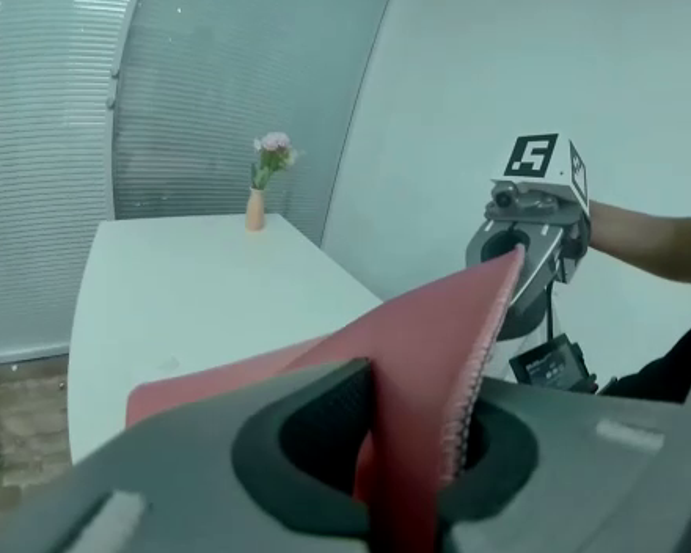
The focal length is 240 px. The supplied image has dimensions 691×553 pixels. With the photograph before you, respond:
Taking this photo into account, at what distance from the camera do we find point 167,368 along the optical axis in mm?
302

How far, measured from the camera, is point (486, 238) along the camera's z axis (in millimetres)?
222

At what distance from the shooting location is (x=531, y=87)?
0.581 metres

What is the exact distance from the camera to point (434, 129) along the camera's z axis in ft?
2.973

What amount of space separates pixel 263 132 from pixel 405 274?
948 millimetres

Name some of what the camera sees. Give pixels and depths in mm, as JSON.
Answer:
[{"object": "flower", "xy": [259, 183], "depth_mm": 658}]

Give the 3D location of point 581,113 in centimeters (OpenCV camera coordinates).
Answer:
(86.2, -56.9, 48.4)

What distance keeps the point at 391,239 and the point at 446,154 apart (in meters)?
0.497

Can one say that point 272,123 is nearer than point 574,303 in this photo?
No

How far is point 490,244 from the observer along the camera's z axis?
0.217m

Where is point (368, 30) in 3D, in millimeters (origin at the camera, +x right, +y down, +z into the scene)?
(77, -1204, 794)

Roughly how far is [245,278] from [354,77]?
111.5 cm

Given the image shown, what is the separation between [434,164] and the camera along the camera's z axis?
94.9 centimetres

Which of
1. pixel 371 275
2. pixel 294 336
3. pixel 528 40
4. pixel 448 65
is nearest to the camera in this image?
pixel 294 336

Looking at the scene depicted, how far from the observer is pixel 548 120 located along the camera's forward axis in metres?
0.582

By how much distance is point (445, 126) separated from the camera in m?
0.869

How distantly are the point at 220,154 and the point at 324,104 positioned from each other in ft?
1.775

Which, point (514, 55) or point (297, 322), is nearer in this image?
point (297, 322)
